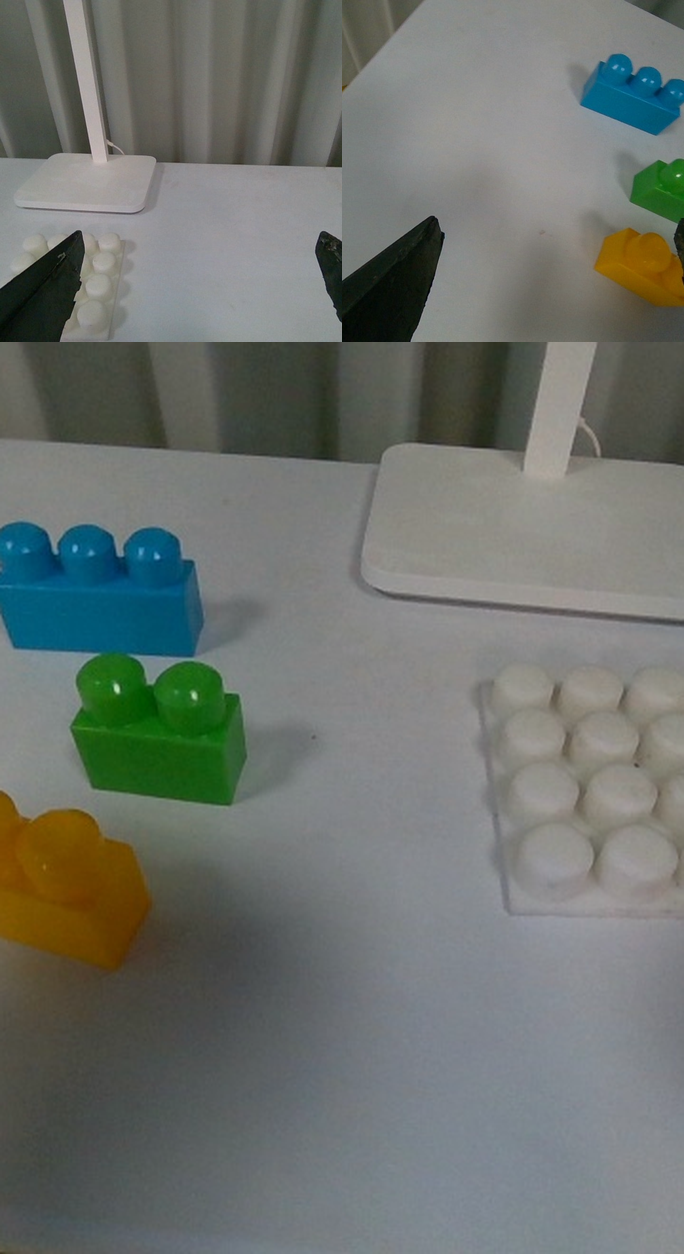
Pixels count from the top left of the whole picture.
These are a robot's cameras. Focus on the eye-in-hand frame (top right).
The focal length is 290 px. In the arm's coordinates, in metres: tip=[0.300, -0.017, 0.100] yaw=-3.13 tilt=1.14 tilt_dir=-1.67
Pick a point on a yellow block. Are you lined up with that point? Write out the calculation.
Yellow block: at (641, 265)
Spot straight below the gripper: (497, 297)
Offset right in the picture ≈ 0.087 m
Offset up in the picture ≈ 0.016 m
Picture right, in the arm's axes = (cos(yaw), sin(yaw)) = (cos(-3.13), sin(-3.13)) = (-1.000, -0.012)
Picture up, in the arm's axes = (-sin(yaw), cos(yaw)) = (0.012, -1.000)
Move = offset right × picture right + offset up × picture up = 0.087 × (-1.000, -0.012) + 0.016 × (0.012, -1.000) = (-0.087, -0.017) m
New position = tip + move = (0.300, -0.017) + (-0.087, -0.017) = (0.213, -0.034) m
Distance to move = √((-0.087)² + (-0.017)²) = 0.089 m
Lined up (within 0.02 m)? 0.089 ≥ 0.02, so no
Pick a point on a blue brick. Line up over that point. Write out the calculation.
Blue brick: at (636, 97)
Spot straight below the gripper: (497, 297)
Offset right in the picture ≈ 0.112 m
Offset up in the picture ≈ 0.178 m
Picture right, in the arm's axes = (cos(yaw), sin(yaw)) = (cos(-3.13), sin(-3.13)) = (-1.000, -0.012)
Picture up, in the arm's axes = (-sin(yaw), cos(yaw)) = (0.012, -1.000)
Move = offset right × picture right + offset up × picture up = 0.112 × (-1.000, -0.012) + 0.178 × (0.012, -1.000) = (-0.110, -0.179) m
New position = tip + move = (0.300, -0.017) + (-0.110, -0.179) = (0.190, -0.196) m
Distance to move = √((-0.110)² + (-0.179)²) = 0.210 m
Lined up before moving (within 0.02 m)? 0.210 ≥ 0.02, so no
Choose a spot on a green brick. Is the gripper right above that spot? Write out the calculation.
Green brick: at (679, 189)
Spot straight below the gripper: (497, 297)
Offset right in the picture ≈ 0.136 m
Offset up in the picture ≈ 0.081 m
Picture right, in the arm's axes = (cos(yaw), sin(yaw)) = (cos(-3.13), sin(-3.13)) = (-1.000, -0.012)
Picture up, in the arm's axes = (-sin(yaw), cos(yaw)) = (0.012, -1.000)
Move = offset right × picture right + offset up × picture up = 0.136 × (-1.000, -0.012) + 0.081 × (0.012, -1.000) = (-0.135, -0.083) m
New position = tip + move = (0.300, -0.017) + (-0.135, -0.083) = (0.165, -0.100) m
Distance to move = √((-0.135)² + (-0.083)²) = 0.158 m
Lined up (within 0.02 m)? 0.158 ≥ 0.02, so no
